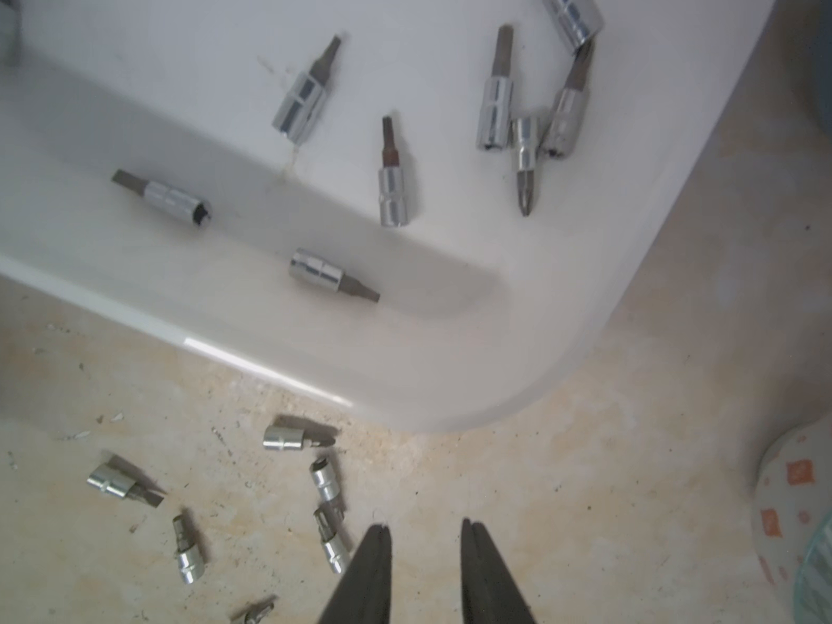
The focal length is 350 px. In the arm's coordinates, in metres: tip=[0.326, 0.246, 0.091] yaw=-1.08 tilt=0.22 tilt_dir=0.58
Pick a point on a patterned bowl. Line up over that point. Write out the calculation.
Patterned bowl: pixel (823, 509)
Where the gripper would land: (432, 394)
Gap right in the picture ≈ 0.140 m
Gap up in the picture ≈ -0.017 m
Picture right, in the arm's axes = (cos(yaw), sin(yaw)) = (cos(-1.08), sin(-1.08)) = (0.471, -0.882)
Picture up, in the arm's axes = (-sin(yaw), cos(yaw)) = (0.882, 0.471)
Move = gap right × picture right + gap up × picture up = 0.140 × (0.471, -0.882) + (-0.017) × (0.882, 0.471) = (0.051, -0.131) m
Target = tip + move = (0.326, 0.246) + (0.051, -0.131) = (0.377, 0.115) m
Length of the move = √(0.051² + (-0.131)²) = 0.141 m
Lined up already (within 0.02 m)? 0.141 ≥ 0.02, so no
